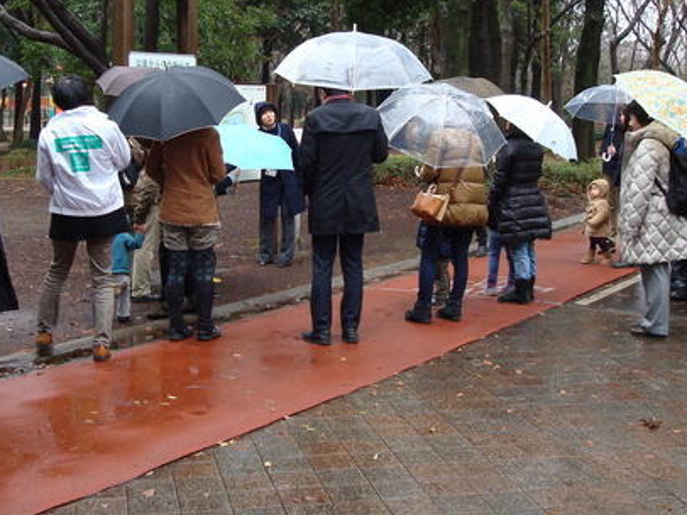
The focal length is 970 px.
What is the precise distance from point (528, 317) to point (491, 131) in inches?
65.9

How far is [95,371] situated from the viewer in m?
6.27

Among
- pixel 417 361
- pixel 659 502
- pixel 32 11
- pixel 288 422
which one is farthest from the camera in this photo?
pixel 32 11

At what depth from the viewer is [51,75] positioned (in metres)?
24.7

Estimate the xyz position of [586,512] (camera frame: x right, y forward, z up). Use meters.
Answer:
(1.07, 4.37, -1.12)

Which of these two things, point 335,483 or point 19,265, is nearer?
point 335,483

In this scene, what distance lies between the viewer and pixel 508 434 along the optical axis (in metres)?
5.37

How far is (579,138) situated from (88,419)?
18797mm

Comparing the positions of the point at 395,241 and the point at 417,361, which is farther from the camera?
the point at 395,241

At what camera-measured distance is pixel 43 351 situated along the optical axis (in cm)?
656

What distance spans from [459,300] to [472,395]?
200cm

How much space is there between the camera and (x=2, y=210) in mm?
16215

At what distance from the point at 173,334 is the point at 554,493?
11.2 feet

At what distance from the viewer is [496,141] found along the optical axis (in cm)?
769

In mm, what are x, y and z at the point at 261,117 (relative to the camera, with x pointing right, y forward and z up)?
(-846, 9937, 1438)

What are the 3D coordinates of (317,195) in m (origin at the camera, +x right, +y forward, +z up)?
(-0.19, 6.89, 0.44)

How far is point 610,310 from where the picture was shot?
8.69 meters

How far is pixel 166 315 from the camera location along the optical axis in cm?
783

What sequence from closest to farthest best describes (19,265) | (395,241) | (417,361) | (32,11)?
(417,361), (19,265), (395,241), (32,11)

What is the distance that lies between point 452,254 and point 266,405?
2.67 metres

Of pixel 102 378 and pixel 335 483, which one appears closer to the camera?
pixel 335 483

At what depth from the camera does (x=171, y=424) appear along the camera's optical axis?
5340mm

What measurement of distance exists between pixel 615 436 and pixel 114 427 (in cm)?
271
